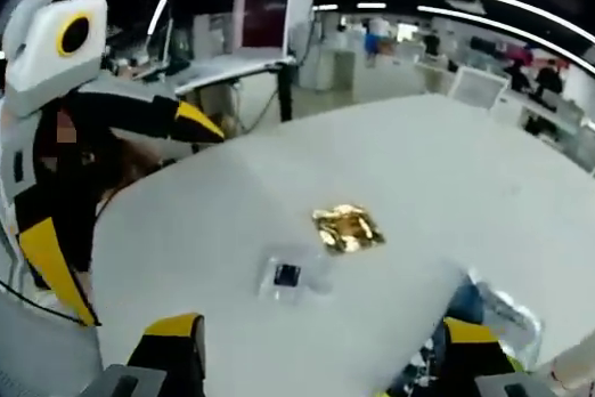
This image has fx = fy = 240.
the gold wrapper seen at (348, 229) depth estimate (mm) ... 254
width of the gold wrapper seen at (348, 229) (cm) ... 6
